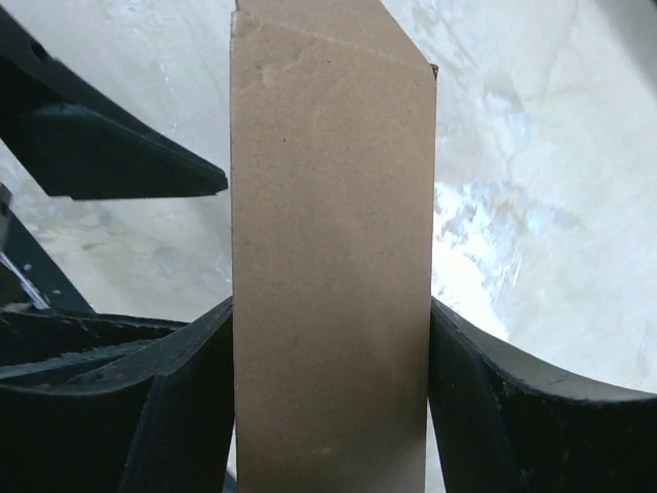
camera-nearest of the spot at column 467, row 113 and the spot at column 361, row 323: spot at column 361, row 323
the spot at column 540, row 173 camera distance (centimetres): 29.8
the spot at column 210, row 303 z-depth (centimetres): 31.3
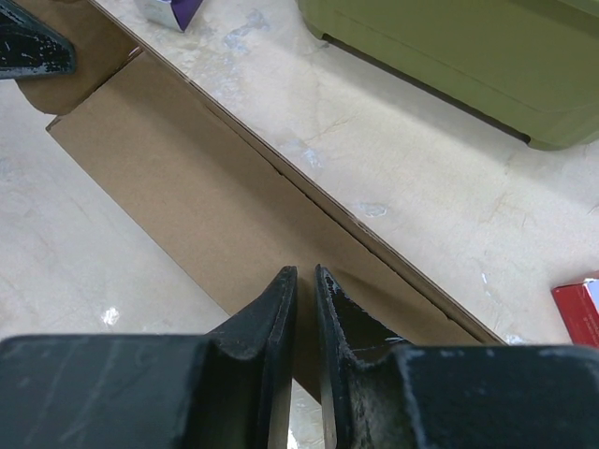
camera-nearest of the spot at column 347, row 274 and the spot at column 579, row 149: spot at column 347, row 274
the spot at column 290, row 70 camera distance (centimetres): 38.2
the spot at column 40, row 150 z-depth (centimetres): 36.3
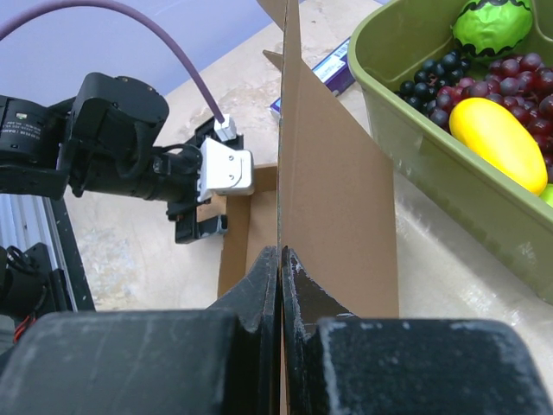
camera-nearest of the spot at column 220, row 200 and the spot at column 480, row 182: spot at column 480, row 182
the spot at column 308, row 57 camera distance (centimetres): 62.1
the spot at column 417, row 60 z-depth (centimetres): 45.3
